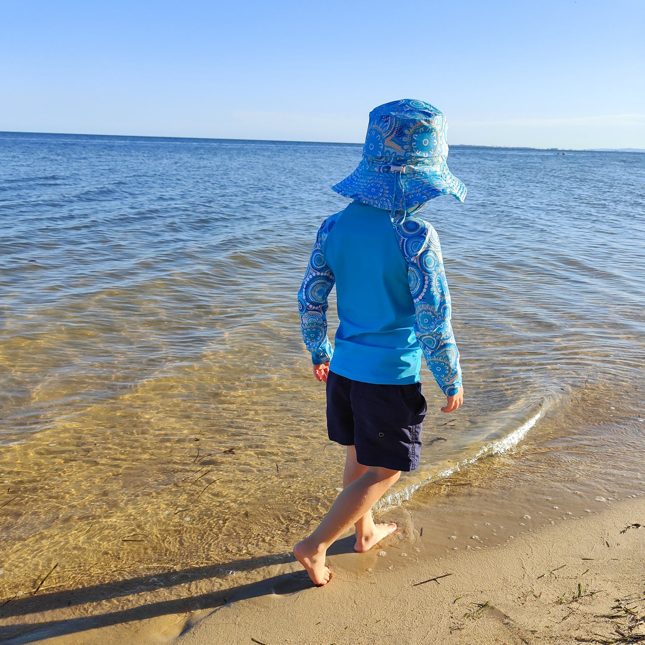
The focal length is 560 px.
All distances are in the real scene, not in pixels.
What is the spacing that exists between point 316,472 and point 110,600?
1.39 m

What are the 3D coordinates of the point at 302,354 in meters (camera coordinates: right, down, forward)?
(-0.19, 0.31, 5.38)

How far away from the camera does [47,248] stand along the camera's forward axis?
30.8 feet

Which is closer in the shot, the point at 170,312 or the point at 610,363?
the point at 610,363

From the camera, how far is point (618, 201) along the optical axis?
67.7ft

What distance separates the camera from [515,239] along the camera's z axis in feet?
39.4

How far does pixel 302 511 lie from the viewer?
302 centimetres

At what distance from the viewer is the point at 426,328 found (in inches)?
78.7

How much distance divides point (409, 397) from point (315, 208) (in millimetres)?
15270

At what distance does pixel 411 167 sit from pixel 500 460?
7.29 ft

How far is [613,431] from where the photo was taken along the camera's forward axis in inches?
154

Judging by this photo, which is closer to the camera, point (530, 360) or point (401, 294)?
point (401, 294)

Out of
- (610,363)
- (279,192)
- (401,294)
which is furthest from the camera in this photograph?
(279,192)

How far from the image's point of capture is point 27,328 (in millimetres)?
5633

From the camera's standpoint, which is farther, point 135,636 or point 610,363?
point 610,363

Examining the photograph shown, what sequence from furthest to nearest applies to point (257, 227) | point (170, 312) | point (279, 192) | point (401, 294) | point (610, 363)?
1. point (279, 192)
2. point (257, 227)
3. point (170, 312)
4. point (610, 363)
5. point (401, 294)

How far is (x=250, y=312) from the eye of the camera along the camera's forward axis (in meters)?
6.56

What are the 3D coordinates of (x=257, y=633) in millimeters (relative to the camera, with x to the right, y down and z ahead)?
(-248, 1192, 2131)

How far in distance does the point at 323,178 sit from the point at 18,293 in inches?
956

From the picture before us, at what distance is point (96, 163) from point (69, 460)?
34155 mm

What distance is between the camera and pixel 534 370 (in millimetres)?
5012

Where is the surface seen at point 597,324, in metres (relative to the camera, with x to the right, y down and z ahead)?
(3.12, 0.02, 6.30)

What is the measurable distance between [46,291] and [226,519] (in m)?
5.13
